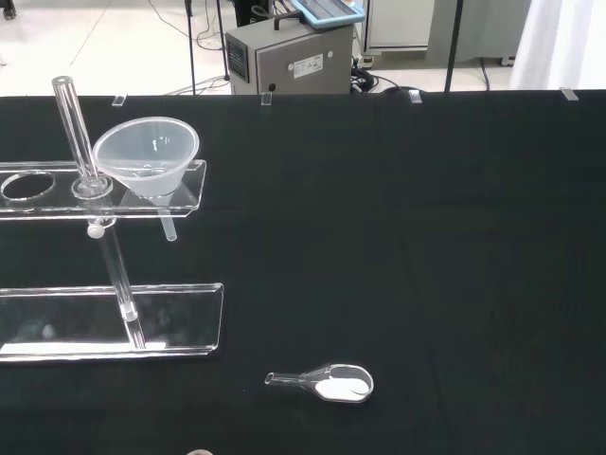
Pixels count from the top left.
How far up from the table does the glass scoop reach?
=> It stands 1.8 cm high.
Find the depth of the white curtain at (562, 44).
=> The camera is 138.7 cm from the white curtain at (562, 44).
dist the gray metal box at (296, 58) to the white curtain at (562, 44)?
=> Best guess: 92.5 cm.
